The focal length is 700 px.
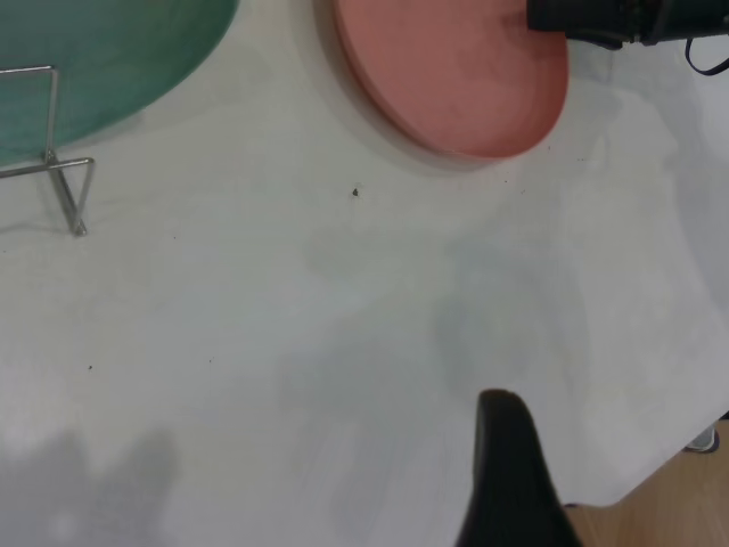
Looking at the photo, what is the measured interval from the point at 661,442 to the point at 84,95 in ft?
1.509

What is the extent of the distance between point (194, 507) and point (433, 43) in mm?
333

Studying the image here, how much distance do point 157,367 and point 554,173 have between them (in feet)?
1.089

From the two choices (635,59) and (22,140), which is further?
(635,59)

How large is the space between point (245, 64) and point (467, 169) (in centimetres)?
16.8

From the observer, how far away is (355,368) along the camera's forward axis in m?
0.408

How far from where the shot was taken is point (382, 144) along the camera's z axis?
451 millimetres

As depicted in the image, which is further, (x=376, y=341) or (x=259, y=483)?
(x=376, y=341)

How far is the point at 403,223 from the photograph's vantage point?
448 mm

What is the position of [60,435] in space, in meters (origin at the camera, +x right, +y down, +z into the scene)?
(-0.142, 0.070, 0.321)

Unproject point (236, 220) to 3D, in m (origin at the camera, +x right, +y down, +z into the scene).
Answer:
(-0.075, -0.034, 0.387)

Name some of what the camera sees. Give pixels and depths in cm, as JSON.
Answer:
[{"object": "pink plate", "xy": [445, 68], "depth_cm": 48.3}]

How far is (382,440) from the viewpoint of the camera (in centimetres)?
40.8

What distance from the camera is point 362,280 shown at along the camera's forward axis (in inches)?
16.63

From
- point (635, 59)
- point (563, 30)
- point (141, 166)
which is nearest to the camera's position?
point (141, 166)

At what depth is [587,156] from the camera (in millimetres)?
560

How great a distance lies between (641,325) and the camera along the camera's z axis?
55.2 cm

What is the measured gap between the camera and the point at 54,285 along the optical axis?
331mm
